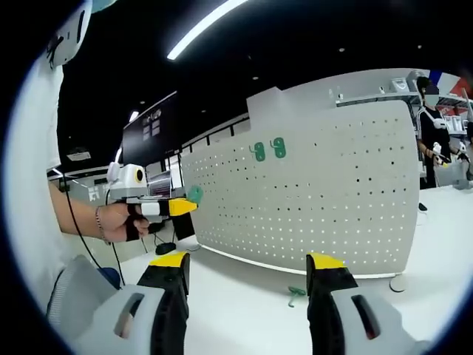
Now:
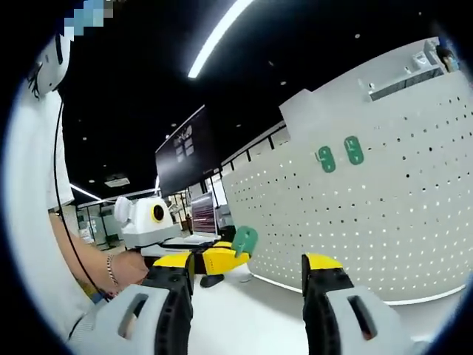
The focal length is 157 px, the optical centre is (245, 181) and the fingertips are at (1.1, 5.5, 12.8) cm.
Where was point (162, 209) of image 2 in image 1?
[142, 173]
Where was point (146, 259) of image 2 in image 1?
[129, 206]
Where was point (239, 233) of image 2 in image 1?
[192, 190]
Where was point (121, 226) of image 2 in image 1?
[108, 184]
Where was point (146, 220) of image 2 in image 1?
[132, 179]
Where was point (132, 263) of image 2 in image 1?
[118, 211]
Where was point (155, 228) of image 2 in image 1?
[136, 186]
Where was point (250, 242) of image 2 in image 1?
[198, 196]
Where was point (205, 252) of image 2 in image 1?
[170, 200]
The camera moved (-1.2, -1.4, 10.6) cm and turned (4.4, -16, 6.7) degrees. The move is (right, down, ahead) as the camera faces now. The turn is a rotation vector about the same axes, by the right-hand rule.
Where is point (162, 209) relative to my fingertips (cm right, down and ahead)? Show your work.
Same point in image 1: (142, 173)
Lens distortion: too large to triangulate
Depth ≈ 20.1 cm
Right of the camera ≈ -11.9 cm
Down from the camera ≈ 4.0 cm
Offset = (right, down, depth) - fingertips = (-11.9, 4.0, 20.1) - (1.1, 5.5, 12.8) = (-13.0, -1.5, 7.3) cm
Would closing now pinch that exact spot? no
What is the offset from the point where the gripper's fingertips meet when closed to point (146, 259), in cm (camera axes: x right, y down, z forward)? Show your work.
Same point in image 1: (129, 206)
Lens distortion: too large to triangulate
Depth ≈ 14.8 cm
Right of the camera ≈ -12.2 cm
Down from the camera ≈ 9.7 cm
Offset = (right, down, depth) - fingertips = (-12.2, 9.7, 14.8) - (1.1, 5.5, 12.8) = (-13.3, 4.2, 2.0) cm
Would closing now pinch that exact spot? no
